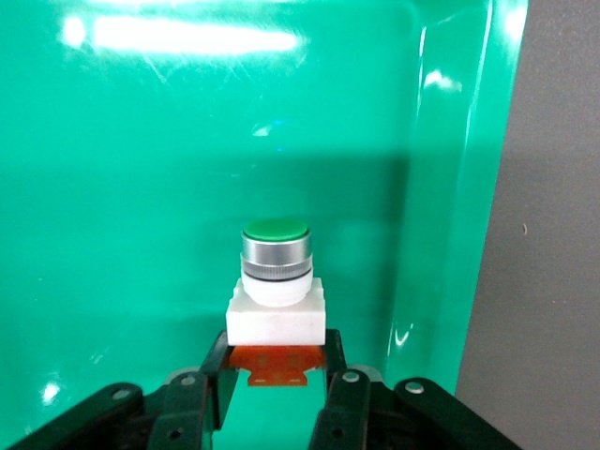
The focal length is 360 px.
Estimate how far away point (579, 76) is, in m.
0.15
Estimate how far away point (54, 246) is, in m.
0.17
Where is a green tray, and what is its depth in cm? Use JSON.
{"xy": [165, 124], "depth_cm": 15.0}
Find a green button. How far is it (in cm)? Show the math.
Pixel: (274, 230)
Opposite edges: (244, 230), (307, 230)
Size in pixels = 307 − 244 = 63 px
True size ≈ 2.4 cm
Distance = focal length × true size / size in pixels = 360 × 2.4 / 63 = 13.7 cm
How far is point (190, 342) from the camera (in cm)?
18.4
